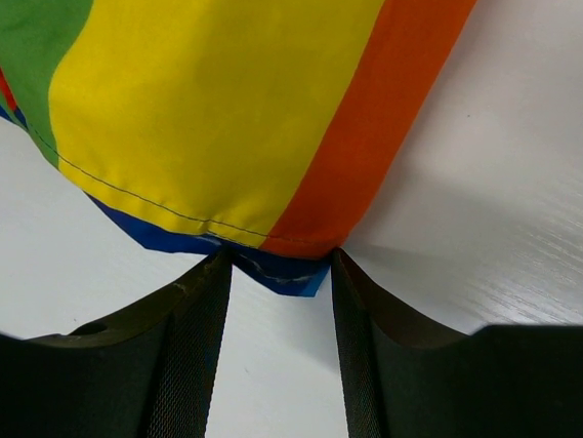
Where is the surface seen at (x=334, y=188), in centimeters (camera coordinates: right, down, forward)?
(1.4, -1.0, 13.2)

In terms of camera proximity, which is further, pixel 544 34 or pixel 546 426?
pixel 544 34

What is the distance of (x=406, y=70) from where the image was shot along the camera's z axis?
0.115 meters

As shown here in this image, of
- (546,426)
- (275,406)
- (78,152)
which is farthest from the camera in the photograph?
(275,406)

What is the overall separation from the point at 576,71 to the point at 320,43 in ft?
0.239

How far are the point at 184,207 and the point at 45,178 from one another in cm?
12.8

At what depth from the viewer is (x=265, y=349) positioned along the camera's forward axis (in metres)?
0.198

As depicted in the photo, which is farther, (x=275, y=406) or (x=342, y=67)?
(x=275, y=406)

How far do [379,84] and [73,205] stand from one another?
6.76 inches

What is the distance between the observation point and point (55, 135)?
0.422 ft

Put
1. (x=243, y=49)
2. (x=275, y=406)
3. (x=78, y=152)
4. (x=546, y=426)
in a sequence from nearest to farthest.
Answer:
(x=546, y=426)
(x=243, y=49)
(x=78, y=152)
(x=275, y=406)

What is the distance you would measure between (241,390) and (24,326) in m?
0.160

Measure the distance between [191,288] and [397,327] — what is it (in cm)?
5.4

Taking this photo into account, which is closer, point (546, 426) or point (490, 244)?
point (546, 426)

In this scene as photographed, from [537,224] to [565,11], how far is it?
0.062 m

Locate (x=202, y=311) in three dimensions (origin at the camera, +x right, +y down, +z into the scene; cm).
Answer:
(-2.3, 2.4, 10.7)

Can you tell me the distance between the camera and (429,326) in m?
0.080

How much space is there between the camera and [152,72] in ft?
0.351

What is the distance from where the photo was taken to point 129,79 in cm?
11.0

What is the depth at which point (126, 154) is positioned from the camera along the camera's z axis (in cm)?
12.2

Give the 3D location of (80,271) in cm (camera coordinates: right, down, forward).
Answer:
(-11.8, 2.9, 22.8)

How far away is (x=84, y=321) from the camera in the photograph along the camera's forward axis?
0.244 metres

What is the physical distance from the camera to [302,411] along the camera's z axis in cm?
20.3
